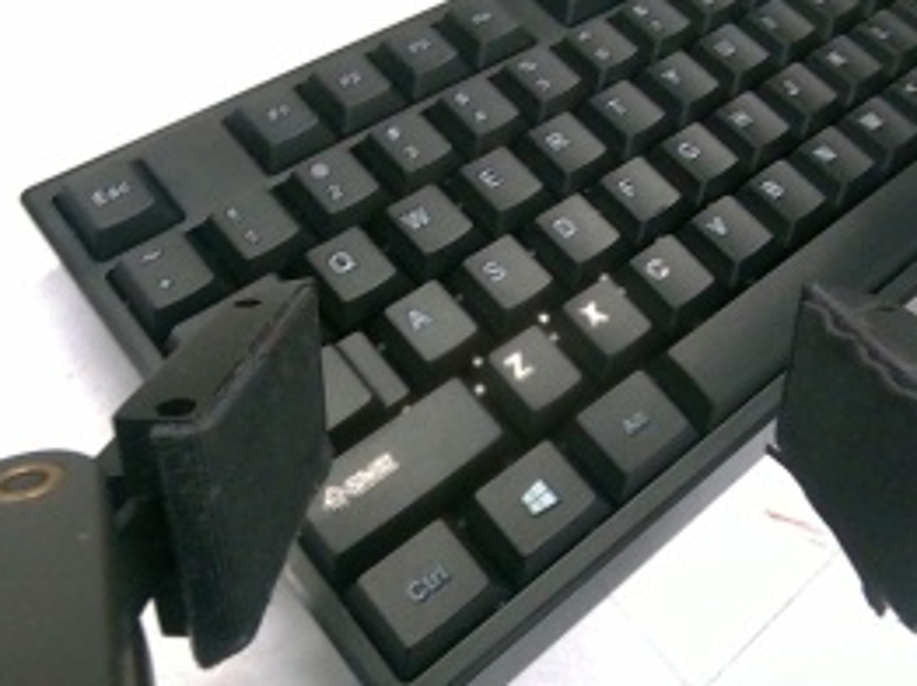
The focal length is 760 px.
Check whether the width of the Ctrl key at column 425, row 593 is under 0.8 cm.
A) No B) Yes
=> A)
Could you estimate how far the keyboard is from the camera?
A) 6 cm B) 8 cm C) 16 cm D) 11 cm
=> C)
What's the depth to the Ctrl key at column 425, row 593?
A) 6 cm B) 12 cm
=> B)
